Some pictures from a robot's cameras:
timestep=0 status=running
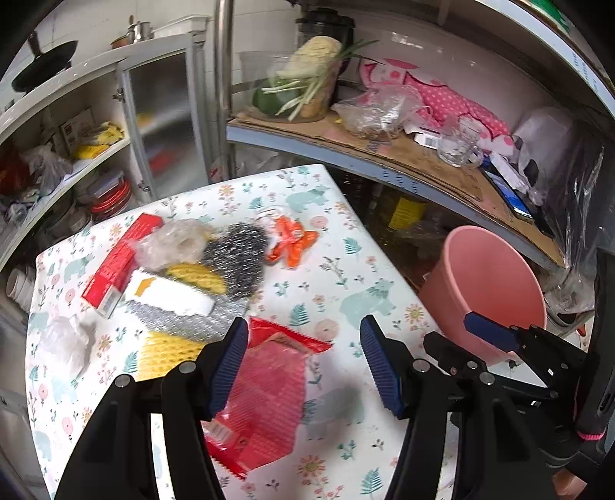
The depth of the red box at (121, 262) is 19.9 centimetres.
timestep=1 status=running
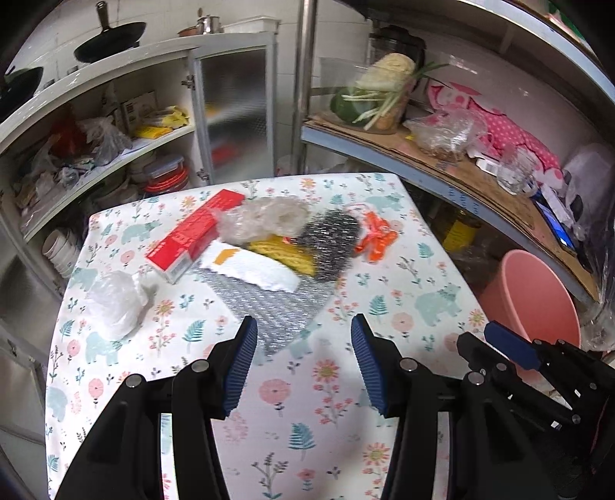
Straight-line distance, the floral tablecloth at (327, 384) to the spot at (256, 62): 64.4 centimetres.
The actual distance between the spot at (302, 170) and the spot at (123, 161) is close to 61.6 centimetres.
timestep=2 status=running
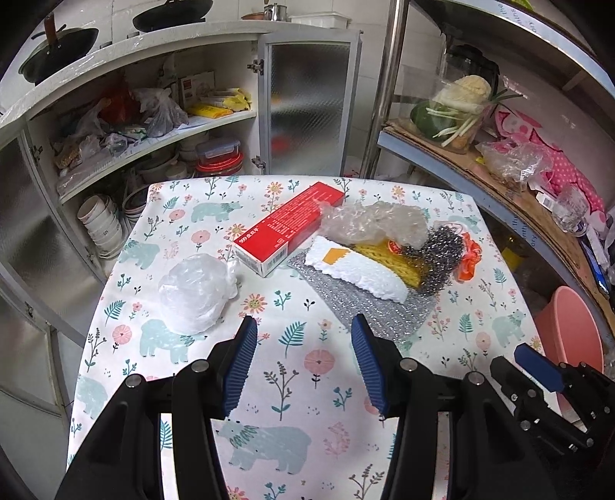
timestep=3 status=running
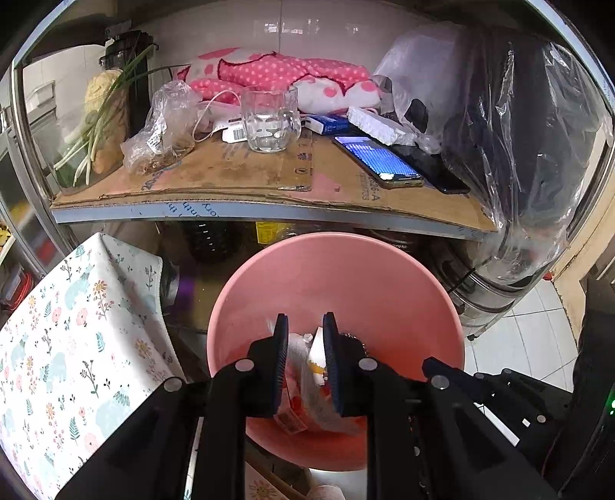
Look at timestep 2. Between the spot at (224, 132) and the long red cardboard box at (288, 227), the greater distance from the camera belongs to the spot at (224, 132).
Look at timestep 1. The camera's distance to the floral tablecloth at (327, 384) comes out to 16.9 centimetres.
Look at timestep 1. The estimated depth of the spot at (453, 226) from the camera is 59.7 centimetres.
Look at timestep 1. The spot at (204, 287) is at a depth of 21.8 centimetres.
